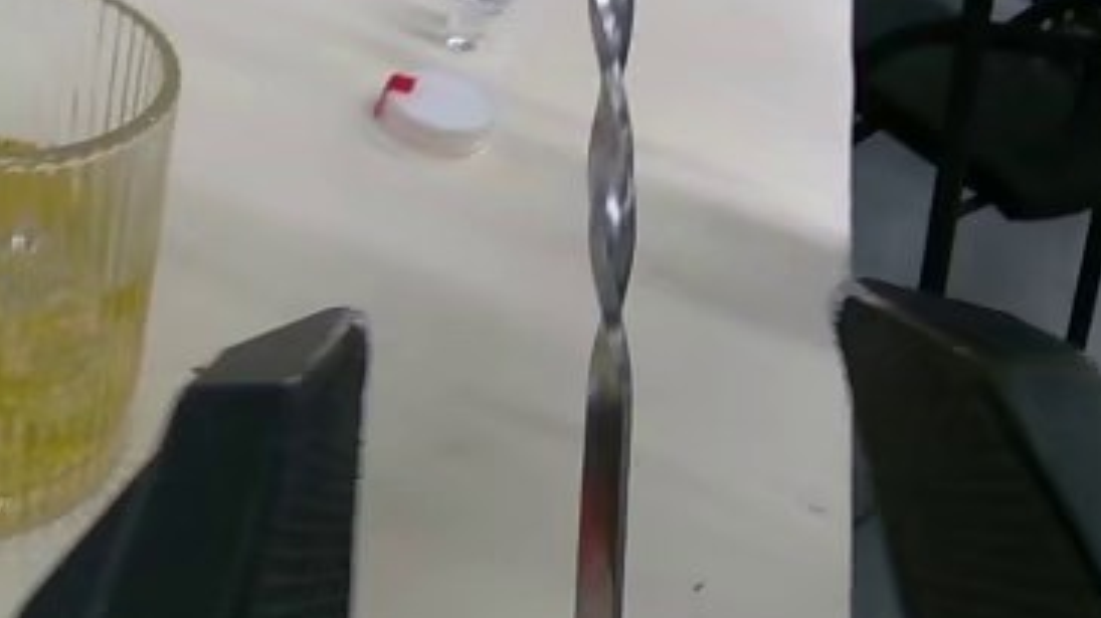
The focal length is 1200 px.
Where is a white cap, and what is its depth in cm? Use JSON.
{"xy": [438, 113], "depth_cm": 40.8}
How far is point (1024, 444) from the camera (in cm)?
6.9
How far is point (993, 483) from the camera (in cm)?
7.1
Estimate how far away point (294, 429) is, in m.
0.074
